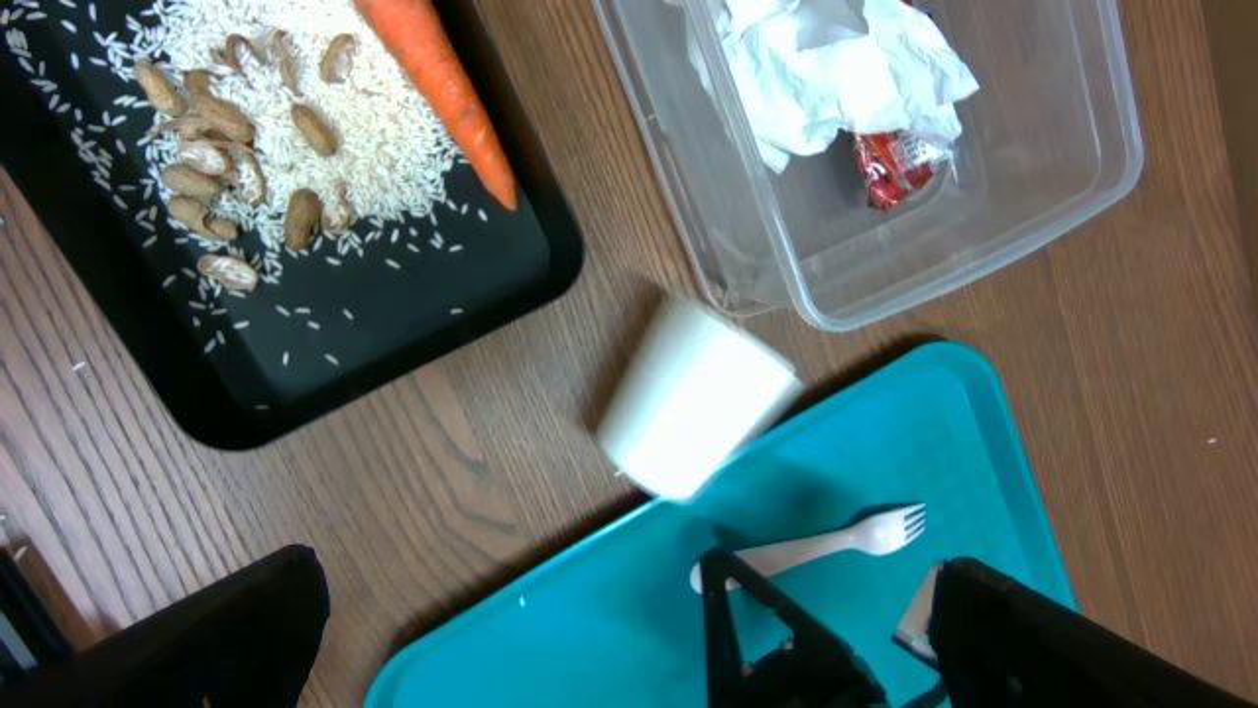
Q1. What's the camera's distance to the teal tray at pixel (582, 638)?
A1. Roughly 35.8 centimetres from the viewpoint.

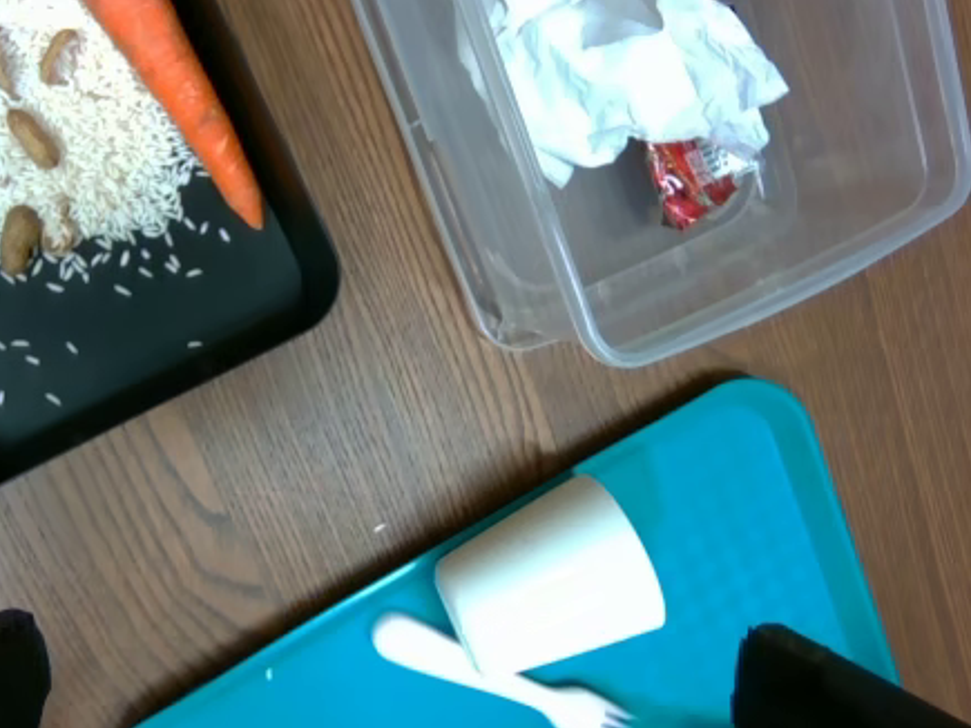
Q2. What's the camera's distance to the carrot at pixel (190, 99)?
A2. Roughly 28.3 centimetres from the viewpoint.

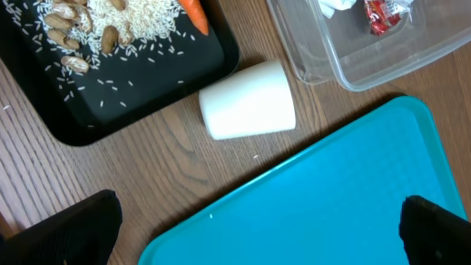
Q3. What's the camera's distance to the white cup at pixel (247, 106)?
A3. Roughly 27.7 centimetres from the viewpoint.

